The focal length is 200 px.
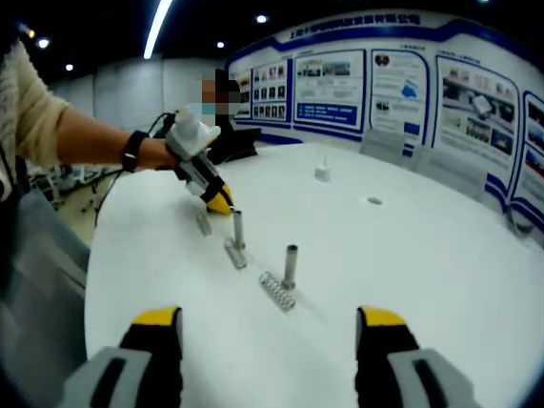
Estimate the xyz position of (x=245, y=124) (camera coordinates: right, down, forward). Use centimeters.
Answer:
(-54.8, -166.1, 392.4)

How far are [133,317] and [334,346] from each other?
21.3cm

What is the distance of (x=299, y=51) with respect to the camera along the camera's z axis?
2.312m

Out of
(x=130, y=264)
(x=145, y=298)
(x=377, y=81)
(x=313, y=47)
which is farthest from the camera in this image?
(x=313, y=47)

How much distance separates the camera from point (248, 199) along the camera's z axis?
16.99 inches

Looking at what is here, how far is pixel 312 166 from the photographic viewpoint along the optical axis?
70.4 centimetres

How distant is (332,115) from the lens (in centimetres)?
230.4

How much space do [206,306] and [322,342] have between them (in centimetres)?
12.6

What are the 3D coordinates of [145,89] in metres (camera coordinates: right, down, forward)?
(-2.794, -2.620, 3.272)

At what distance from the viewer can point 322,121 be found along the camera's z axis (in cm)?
247.0

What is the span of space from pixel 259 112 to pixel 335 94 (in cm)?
169.6

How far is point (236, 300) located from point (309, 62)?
9.865 ft

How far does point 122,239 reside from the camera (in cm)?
28.0

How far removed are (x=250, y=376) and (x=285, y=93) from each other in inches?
129.81

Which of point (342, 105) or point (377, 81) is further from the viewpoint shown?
point (342, 105)

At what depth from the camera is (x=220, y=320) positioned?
0.173 metres

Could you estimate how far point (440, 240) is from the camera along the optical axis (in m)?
0.294

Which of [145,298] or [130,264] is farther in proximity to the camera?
[130,264]

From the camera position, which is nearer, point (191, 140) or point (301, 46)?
point (191, 140)

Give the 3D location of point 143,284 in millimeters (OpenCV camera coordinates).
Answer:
(-164, 100, 202)

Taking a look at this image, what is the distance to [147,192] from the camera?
0.480 metres

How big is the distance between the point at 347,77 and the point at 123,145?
8.133 feet

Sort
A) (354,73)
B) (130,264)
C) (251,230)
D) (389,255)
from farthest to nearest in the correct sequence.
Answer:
(354,73)
(251,230)
(389,255)
(130,264)
